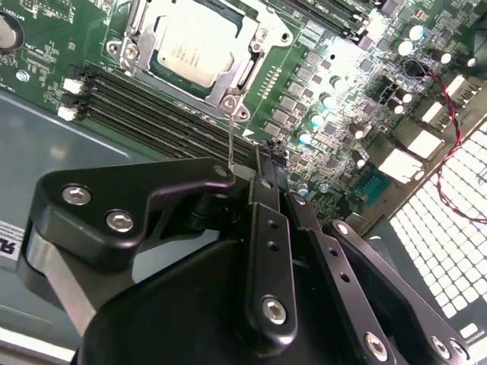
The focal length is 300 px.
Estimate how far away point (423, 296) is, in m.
0.15
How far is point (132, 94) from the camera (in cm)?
20.5
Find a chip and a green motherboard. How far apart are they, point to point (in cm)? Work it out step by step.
Chip: pixel (366, 66), depth ≈ 19.0 cm
Green motherboard: pixel (329, 91), depth ≈ 19.9 cm
Gap in the image plane ≈ 2.5 cm
Depth gap = 19.9 - 19.0 = 0.9 cm
Distance = √(gap in the image plane² + depth gap²) = √(2.5² + 0.9²) = 2.7 cm
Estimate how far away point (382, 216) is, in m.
0.21
